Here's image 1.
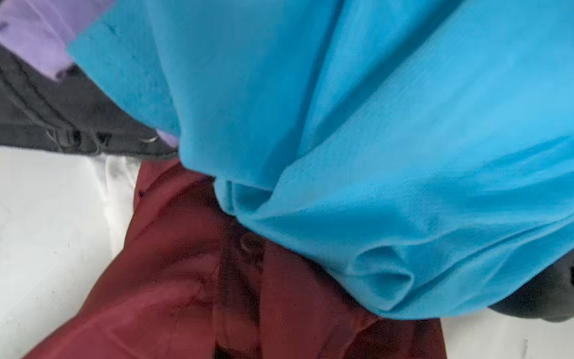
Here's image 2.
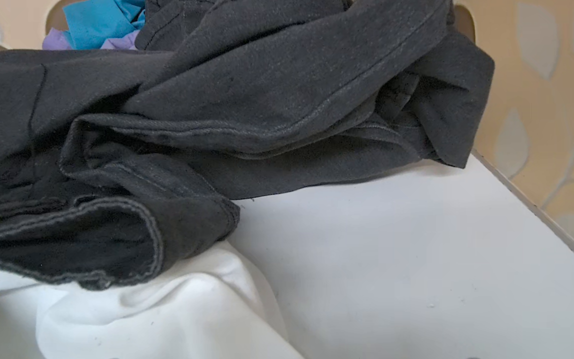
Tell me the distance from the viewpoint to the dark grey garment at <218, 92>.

Around 17.5 cm.

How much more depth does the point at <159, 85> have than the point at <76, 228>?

Around 2.7 cm.

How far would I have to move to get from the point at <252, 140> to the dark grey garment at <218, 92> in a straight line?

Around 2.9 cm.

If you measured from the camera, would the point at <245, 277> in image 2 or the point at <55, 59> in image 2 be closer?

The point at <245, 277> in image 2.

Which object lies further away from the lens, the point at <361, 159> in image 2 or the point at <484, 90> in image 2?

The point at <361, 159> in image 2.

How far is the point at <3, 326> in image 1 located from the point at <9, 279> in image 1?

Around 2.4 cm.

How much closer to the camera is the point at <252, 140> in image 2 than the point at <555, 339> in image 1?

6.1 cm.

